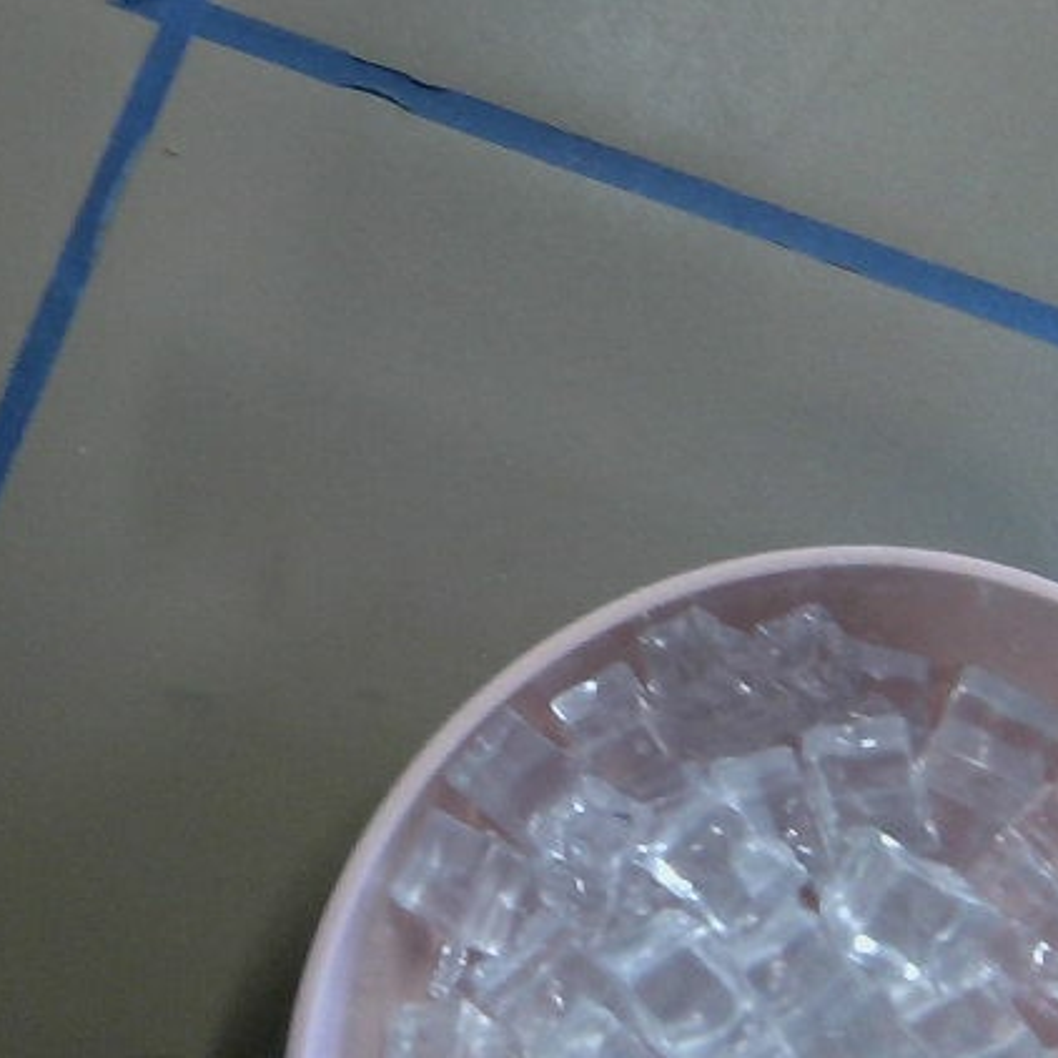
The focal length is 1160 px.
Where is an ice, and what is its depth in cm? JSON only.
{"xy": [863, 783], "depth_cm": 24.9}
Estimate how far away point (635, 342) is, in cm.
31.1
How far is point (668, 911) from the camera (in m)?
0.243
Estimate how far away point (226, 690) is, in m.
0.302
